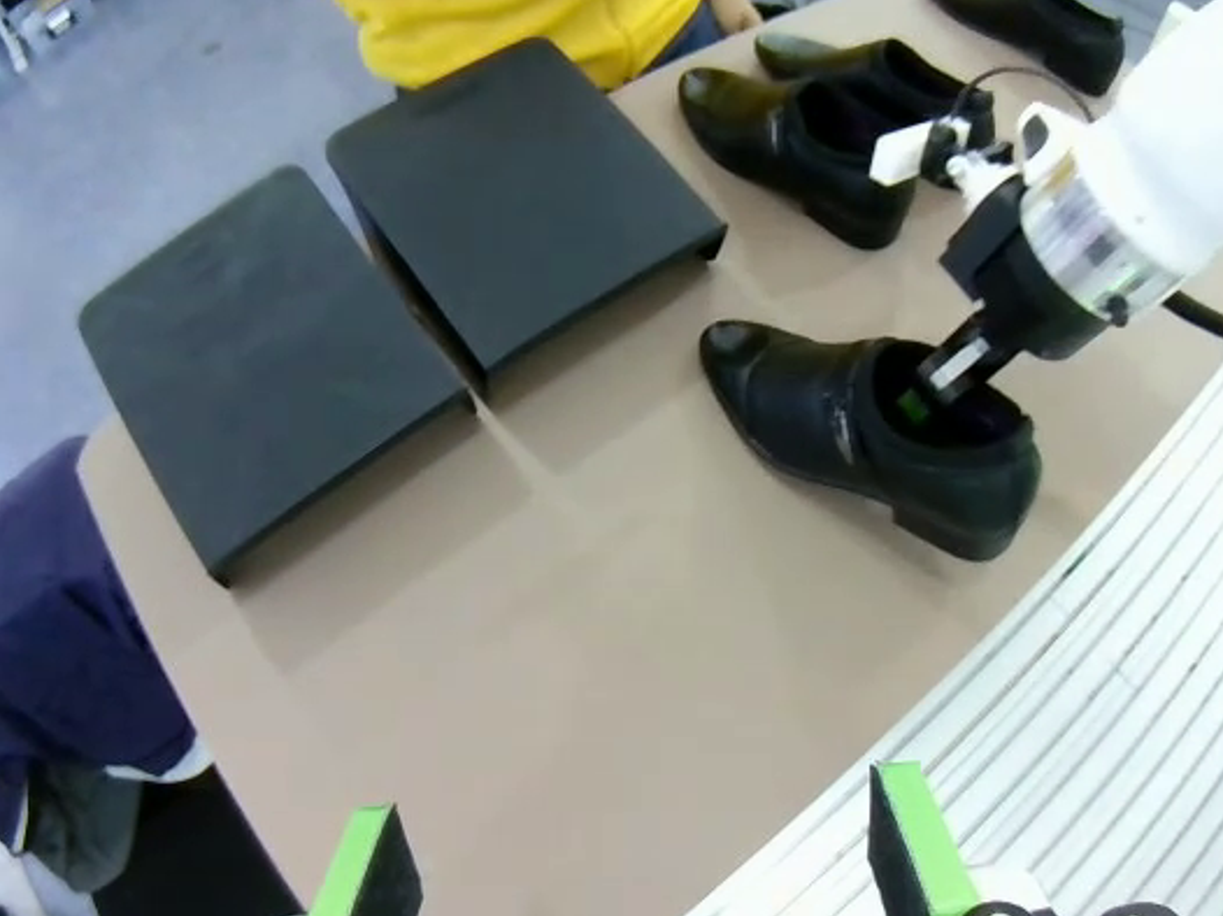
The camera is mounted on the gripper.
How far should the jaws open to grab the shoe, in cm? Return JSON. Answer: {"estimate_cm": 10.4}
Which is closer to where the photo was taken from, the purple cloth or the shoe? Return JSON. Answer: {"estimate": "shoe"}
distance from camera to the stand, in cm? Return JSON. Answer: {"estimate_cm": 56.7}
